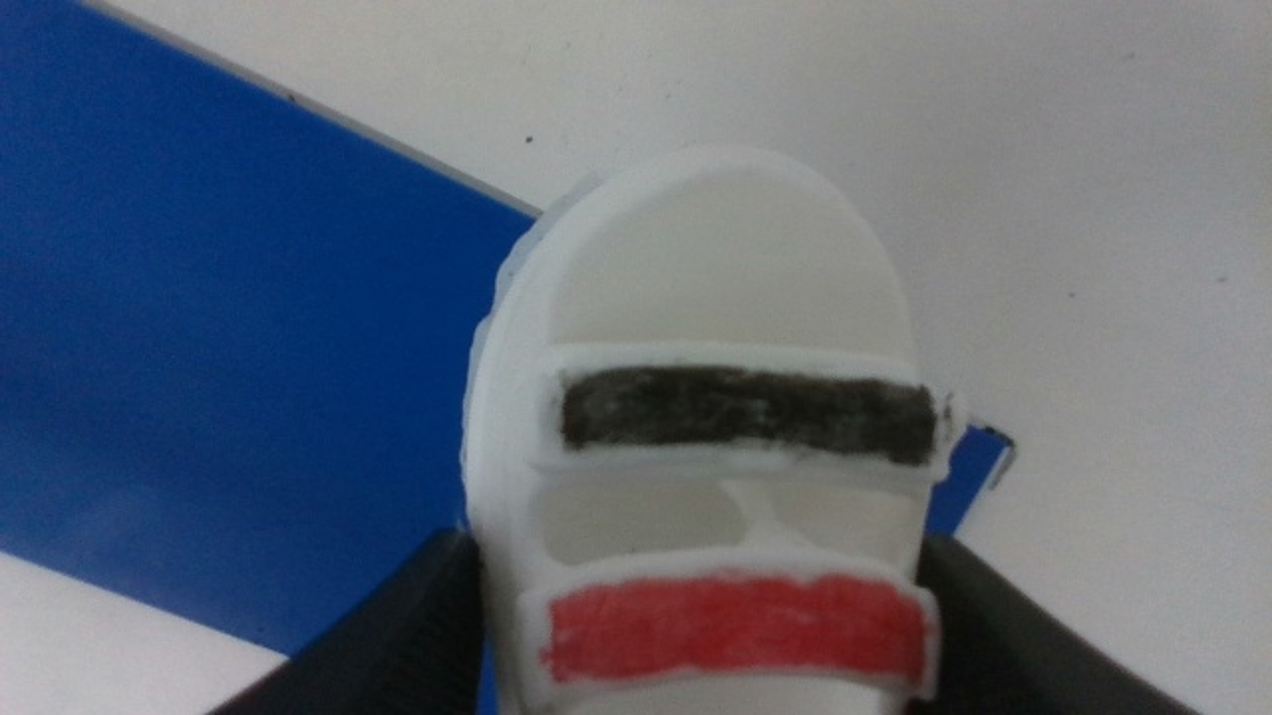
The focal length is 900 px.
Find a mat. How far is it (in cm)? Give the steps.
Position in the image: (179, 340)
Edges: (109, 588), (287, 103)
Apparent size = sqrt((287 - 109)**2 + (588 - 103)**2) = 517 px
Actual size ~ 10.2 cm
Depth = focal length * actual size / apparent size = 900 * 10.2 / 517 = 17.8 cm
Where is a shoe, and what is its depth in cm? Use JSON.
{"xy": [718, 298], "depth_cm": 10.2}
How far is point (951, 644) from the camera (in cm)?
9.8
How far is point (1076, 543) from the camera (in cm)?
19.3
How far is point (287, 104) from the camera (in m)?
0.167
